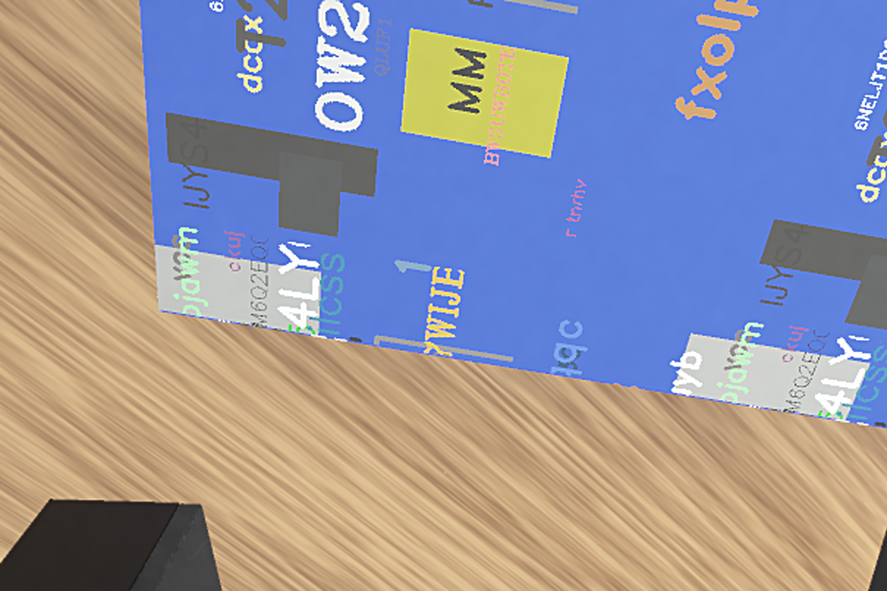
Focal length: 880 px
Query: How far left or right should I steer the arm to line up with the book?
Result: That's 1.7cm to the right.
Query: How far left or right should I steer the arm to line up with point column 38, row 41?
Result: That's 11.8cm to the left.
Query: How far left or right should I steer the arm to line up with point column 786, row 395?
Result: That's 5.8cm to the right.
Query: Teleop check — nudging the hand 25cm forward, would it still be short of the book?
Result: nope
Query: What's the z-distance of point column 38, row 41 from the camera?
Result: Maybe 20.3cm.
